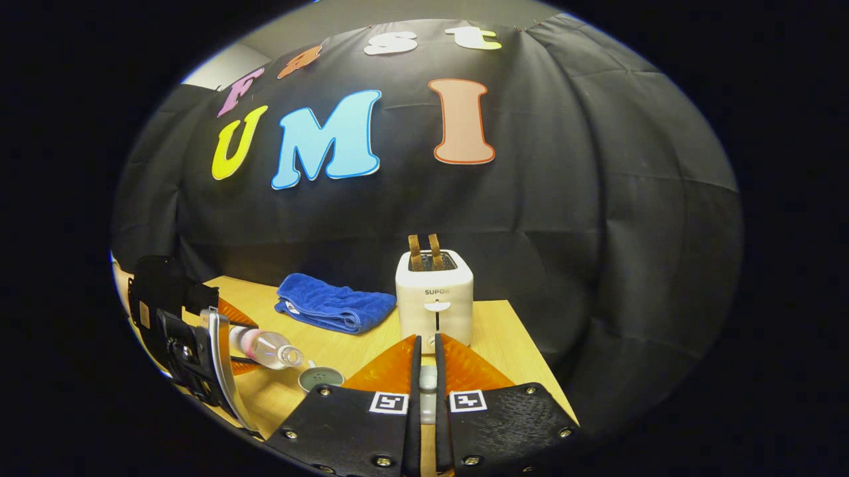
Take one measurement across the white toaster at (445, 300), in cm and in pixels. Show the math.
Physical size ≈ 11.4 cm
Endpoints: (397, 303), (472, 299)
Size in the image = √((472 − 397)² + (303 − 299)²) = 75 px
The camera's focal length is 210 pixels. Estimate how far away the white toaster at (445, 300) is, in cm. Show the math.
Distance = focal length × physical size ÷ size in the image = 210 × 11.4 ÷ 75 = 31.9 cm
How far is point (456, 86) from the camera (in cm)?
42.4
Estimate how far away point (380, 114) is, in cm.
44.7
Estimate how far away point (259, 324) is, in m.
0.363
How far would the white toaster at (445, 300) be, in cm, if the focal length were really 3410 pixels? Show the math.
Distance = focal length × physical size ÷ size in the image = 3410 × 11.4 ÷ 75 = 518.3 cm
